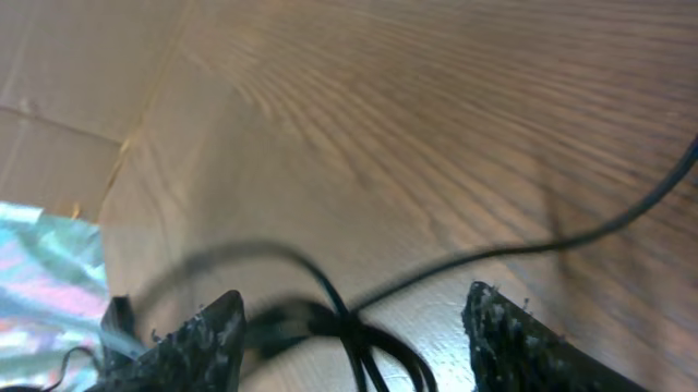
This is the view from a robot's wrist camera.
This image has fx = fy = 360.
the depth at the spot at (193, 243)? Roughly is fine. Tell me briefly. From the viewpoint of this photo, the spot at (193, 243) is 47 cm away.
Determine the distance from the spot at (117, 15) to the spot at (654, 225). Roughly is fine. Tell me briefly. The straight-line distance between the spot at (117, 15) and the spot at (654, 225) is 88 cm.
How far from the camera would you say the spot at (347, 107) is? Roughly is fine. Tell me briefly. The z-distance from the camera to the spot at (347, 107) is 32 cm.
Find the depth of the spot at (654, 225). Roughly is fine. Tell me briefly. The camera sees the spot at (654, 225) at a depth of 16 cm.
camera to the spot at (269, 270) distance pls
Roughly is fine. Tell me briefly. Seen from the camera, the spot at (269, 270) lies at a depth of 34 cm.
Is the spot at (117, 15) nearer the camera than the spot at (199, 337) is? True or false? false
